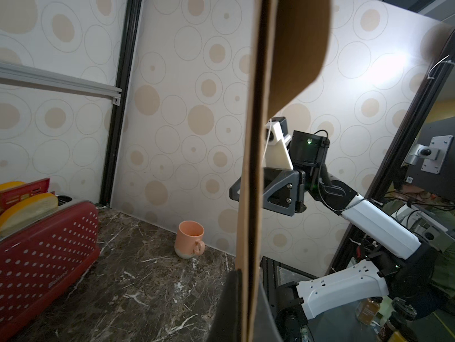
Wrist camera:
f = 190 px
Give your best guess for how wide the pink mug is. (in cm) 9.5 cm
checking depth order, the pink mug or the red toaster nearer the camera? The red toaster
